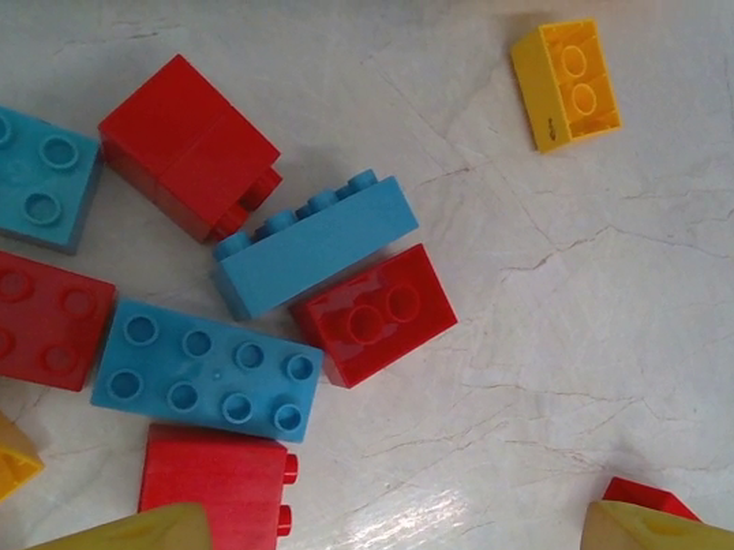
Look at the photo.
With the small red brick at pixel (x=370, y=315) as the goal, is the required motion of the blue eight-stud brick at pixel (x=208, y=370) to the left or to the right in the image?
right
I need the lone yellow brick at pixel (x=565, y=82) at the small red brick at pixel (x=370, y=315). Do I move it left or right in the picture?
left
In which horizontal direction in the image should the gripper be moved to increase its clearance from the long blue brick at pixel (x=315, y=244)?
right
